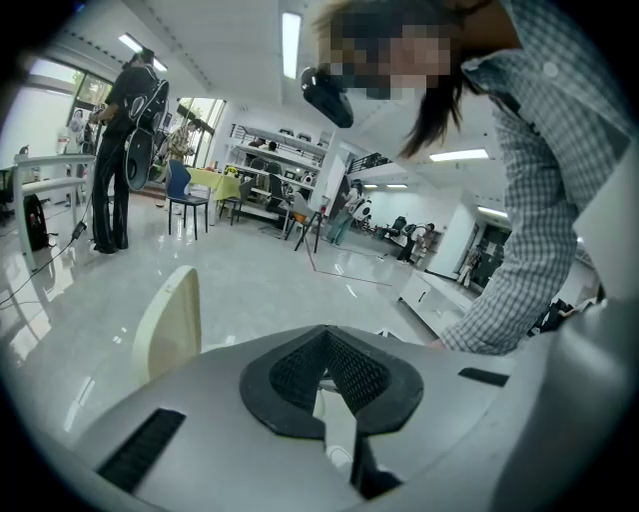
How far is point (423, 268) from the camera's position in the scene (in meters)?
4.058

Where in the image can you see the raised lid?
(170, 322)

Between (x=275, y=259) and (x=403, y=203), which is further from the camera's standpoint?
(x=403, y=203)

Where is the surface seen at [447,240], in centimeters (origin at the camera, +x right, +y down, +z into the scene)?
(367.9, -43.5, 371.8)

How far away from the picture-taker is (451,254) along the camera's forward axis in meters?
3.958

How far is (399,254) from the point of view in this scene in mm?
4406

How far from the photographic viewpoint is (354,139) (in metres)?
3.089

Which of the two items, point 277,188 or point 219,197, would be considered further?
point 277,188

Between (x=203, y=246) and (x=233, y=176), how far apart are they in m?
1.494

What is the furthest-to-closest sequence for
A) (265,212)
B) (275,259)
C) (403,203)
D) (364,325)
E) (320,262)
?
(403,203) > (265,212) > (320,262) > (275,259) > (364,325)

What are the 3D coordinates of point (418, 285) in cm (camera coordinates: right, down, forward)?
(105.3, 33.4, 148.8)

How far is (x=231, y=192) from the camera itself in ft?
6.795

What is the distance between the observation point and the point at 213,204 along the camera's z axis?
6.045 feet

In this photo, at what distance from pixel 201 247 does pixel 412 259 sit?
5.138 meters

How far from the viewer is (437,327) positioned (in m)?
1.205

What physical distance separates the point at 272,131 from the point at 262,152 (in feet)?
1.481

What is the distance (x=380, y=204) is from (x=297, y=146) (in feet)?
14.078

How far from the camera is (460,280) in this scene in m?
4.279
